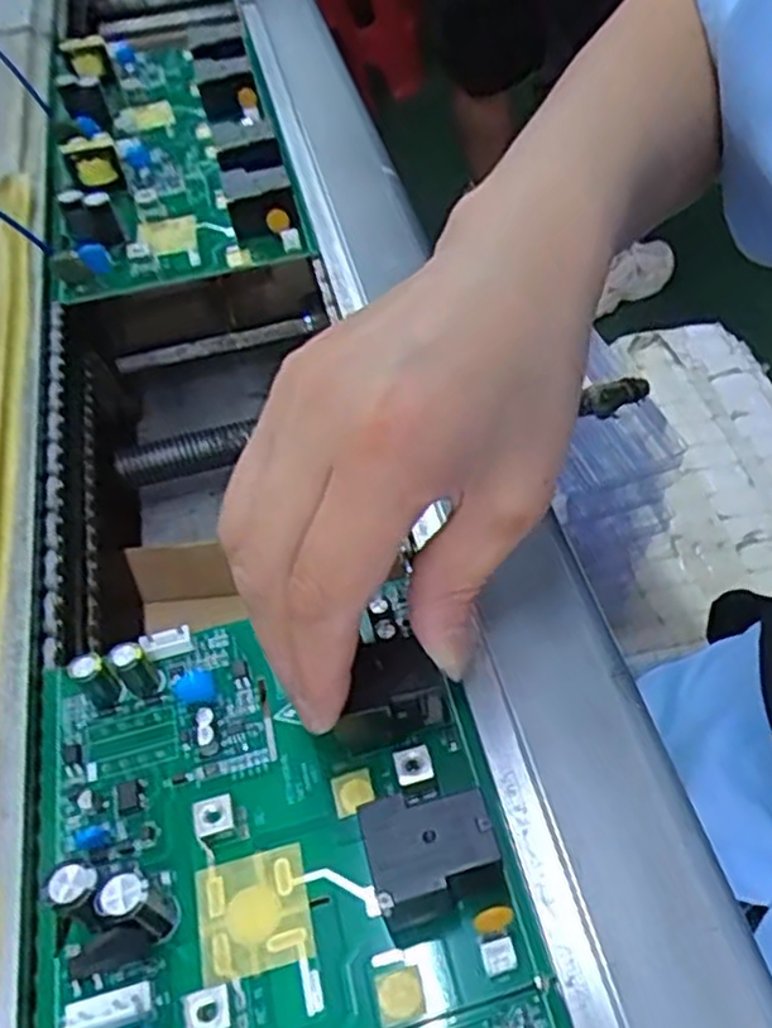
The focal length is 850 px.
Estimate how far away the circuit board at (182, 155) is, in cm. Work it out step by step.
Endpoints: (129, 20), (187, 282)
Real span ≈ 14.2 cm
Span in pixels = √((187 − 129)² + (282 − 20)²) = 268 px
Distance = focal length × real span / span in pixels = 850 × 14.2 / 268 = 45.0 cm
